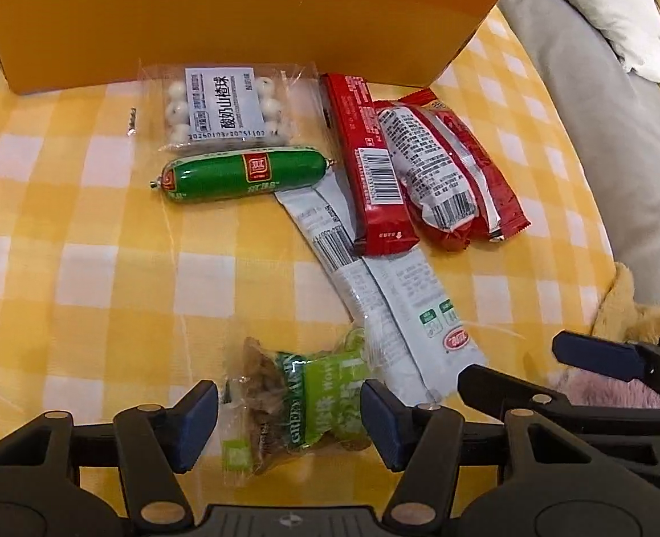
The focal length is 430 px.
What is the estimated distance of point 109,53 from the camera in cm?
19.1

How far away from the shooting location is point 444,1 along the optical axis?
0.215 m

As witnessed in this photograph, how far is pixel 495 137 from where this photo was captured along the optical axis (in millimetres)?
306

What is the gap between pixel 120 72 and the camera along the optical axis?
0.681ft

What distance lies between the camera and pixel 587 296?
0.289 meters

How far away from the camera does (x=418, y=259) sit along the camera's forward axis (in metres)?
0.227

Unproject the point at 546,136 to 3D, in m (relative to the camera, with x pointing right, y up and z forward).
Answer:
(0.198, 0.121, 0.339)

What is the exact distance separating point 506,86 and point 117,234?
0.346m

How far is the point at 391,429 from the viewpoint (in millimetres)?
104

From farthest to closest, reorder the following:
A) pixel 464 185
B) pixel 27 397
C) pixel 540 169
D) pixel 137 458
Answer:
pixel 540 169, pixel 464 185, pixel 27 397, pixel 137 458

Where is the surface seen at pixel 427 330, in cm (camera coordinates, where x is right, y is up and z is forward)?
(5.1, -3.2, 21.6)

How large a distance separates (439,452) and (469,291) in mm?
177

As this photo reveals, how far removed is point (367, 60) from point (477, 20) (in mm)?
81

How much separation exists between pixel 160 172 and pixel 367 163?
0.108 meters

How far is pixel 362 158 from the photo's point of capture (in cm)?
21.9

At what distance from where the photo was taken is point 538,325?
257mm

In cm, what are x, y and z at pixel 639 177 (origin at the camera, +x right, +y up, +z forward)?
(41.0, 12.4, 44.3)

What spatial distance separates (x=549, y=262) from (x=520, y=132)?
0.119 m

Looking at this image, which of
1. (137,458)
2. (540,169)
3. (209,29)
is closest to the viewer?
(137,458)

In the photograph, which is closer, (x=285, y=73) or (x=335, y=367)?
(x=335, y=367)

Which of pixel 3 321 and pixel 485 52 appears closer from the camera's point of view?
pixel 3 321

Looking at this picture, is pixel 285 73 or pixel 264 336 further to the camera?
pixel 285 73

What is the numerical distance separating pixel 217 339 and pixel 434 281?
118mm
